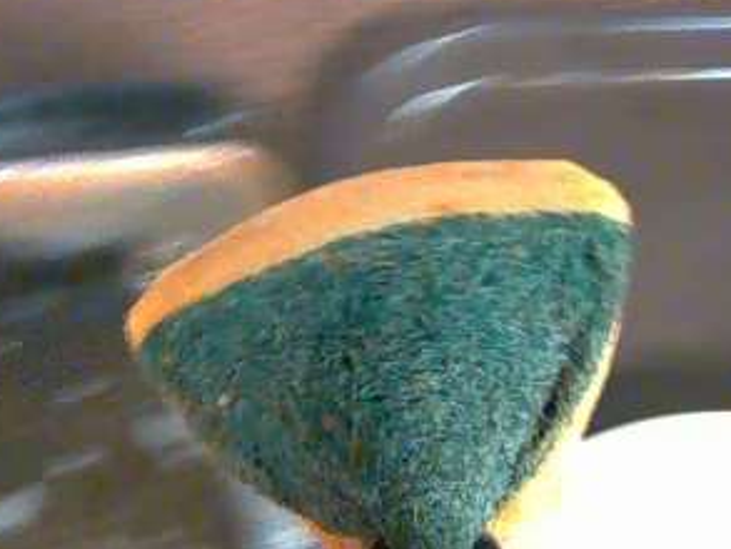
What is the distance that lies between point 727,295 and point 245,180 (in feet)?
0.461

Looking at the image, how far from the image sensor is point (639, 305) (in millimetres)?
225

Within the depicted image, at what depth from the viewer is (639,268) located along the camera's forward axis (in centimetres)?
22.6

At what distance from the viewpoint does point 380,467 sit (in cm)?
8.5

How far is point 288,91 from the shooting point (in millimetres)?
237

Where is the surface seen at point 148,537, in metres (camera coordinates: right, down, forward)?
(-0.056, 0.068, 0.215)

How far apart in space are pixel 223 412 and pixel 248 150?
0.491ft

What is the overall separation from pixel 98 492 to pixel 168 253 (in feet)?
0.214

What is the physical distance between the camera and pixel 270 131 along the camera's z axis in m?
0.235

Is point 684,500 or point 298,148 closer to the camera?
point 684,500

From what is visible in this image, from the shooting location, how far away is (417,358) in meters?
0.085

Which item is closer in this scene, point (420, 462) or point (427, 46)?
point (420, 462)

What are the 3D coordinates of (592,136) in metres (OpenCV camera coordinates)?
(0.067, -0.041, 0.233)

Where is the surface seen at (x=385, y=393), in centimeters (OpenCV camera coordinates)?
(0.2, 1.2, 8.5)

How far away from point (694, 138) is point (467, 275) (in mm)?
173

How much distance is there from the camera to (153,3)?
0.242 metres

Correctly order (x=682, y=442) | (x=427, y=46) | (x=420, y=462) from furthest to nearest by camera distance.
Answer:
(x=427, y=46) → (x=682, y=442) → (x=420, y=462)

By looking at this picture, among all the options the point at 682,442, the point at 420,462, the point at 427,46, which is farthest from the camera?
the point at 427,46

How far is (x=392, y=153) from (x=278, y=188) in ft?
0.111

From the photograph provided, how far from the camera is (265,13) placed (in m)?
0.241

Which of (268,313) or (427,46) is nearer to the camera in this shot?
(268,313)

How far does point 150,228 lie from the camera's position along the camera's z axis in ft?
0.744

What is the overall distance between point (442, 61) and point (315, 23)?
1.55 inches
